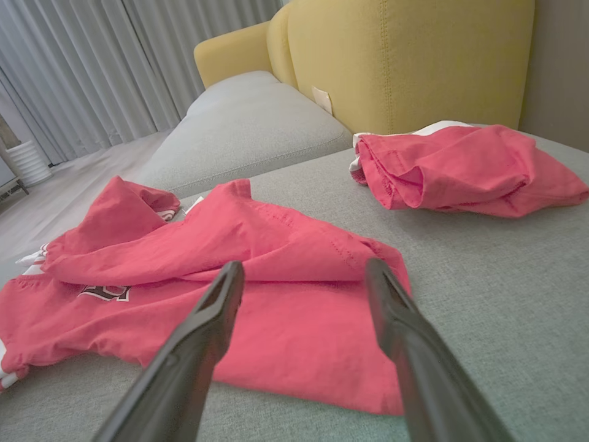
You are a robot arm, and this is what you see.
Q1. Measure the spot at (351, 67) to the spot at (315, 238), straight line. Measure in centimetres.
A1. About 58.2 centimetres, straight-line.

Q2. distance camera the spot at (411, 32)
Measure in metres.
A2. I'd say 0.516 metres.

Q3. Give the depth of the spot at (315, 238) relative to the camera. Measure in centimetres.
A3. Approximately 20.5 centimetres.

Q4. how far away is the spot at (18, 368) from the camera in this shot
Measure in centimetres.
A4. The camera is 19.2 centimetres from the spot at (18, 368).

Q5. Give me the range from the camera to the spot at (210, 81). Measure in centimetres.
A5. Roughly 276.6 centimetres from the viewpoint.

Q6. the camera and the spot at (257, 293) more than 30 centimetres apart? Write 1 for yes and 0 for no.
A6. 0

